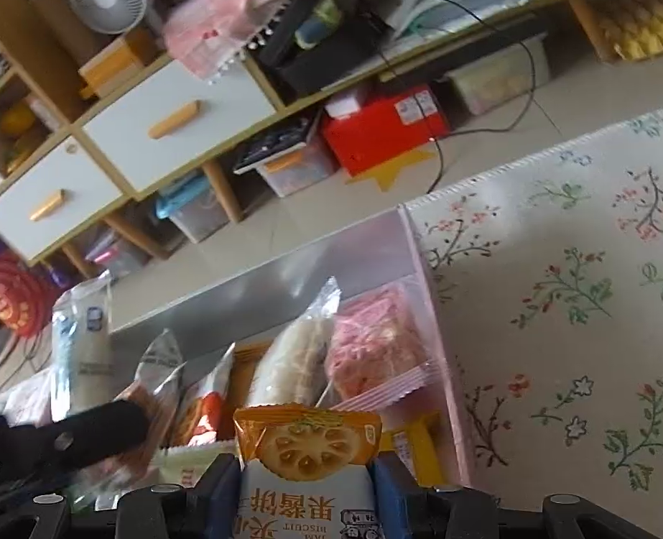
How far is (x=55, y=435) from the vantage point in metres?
0.121

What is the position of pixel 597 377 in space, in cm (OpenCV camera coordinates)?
(10.9, 4.1, 19.6)

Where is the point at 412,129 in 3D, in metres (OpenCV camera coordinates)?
(0.156, -0.273, 1.006)

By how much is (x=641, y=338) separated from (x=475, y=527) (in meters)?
0.162

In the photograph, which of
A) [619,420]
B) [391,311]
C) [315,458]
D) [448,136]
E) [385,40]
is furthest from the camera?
[448,136]

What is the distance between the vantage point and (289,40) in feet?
2.899

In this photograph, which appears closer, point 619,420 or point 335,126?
point 619,420

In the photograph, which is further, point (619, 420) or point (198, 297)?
point (198, 297)

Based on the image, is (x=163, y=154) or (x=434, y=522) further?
(x=163, y=154)

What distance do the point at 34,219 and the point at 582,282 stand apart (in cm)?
119.9

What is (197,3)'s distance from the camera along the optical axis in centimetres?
92.1

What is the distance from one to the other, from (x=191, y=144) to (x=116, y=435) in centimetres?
96.9

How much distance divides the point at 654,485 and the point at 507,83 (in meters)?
0.945

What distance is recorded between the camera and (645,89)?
0.821 metres

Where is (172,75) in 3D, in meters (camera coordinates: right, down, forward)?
(-0.292, -0.371, 0.932)

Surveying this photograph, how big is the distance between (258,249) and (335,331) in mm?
854

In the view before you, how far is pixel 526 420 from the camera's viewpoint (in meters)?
0.200

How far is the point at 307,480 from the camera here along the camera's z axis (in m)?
0.114

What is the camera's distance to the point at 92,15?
95.7cm

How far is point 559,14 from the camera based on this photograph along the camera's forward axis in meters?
0.922

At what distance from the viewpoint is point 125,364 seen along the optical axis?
0.318m

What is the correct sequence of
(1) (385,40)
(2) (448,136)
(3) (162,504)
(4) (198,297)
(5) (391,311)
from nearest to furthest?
(3) (162,504) → (5) (391,311) → (4) (198,297) → (1) (385,40) → (2) (448,136)

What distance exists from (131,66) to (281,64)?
0.945 ft
